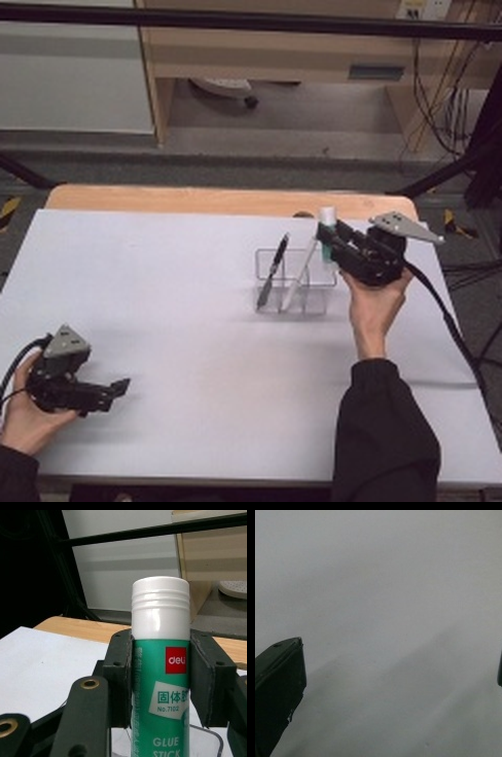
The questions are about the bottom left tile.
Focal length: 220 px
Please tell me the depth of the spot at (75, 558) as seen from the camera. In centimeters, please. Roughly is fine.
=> 181 centimeters
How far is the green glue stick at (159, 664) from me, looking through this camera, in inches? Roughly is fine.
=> 3 inches
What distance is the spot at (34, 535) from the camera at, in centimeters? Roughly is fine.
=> 139 centimeters
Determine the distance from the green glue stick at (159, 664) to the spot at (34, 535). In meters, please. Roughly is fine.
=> 1.53 meters
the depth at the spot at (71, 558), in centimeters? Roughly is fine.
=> 180 centimeters
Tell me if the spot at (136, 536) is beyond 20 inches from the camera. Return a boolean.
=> True
